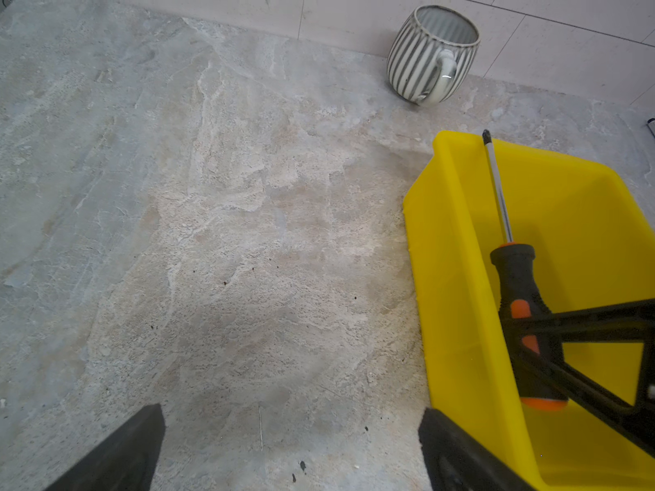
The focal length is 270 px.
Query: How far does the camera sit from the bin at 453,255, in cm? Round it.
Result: 20 cm
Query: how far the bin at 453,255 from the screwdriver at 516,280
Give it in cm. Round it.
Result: 6 cm
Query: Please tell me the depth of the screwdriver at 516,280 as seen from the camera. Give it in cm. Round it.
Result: 21 cm
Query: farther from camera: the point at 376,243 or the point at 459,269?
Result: the point at 376,243
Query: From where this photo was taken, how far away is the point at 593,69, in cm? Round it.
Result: 49 cm
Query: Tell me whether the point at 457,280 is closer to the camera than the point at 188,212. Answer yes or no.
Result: yes
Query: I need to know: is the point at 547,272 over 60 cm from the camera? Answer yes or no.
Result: no
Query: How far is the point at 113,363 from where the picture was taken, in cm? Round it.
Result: 16 cm
